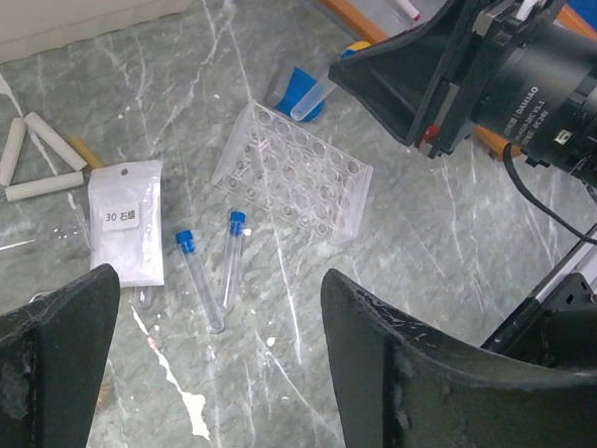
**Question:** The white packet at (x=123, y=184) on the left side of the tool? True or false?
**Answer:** true

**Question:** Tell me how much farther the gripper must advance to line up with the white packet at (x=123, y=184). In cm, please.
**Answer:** The white packet at (x=123, y=184): 14.9 cm.

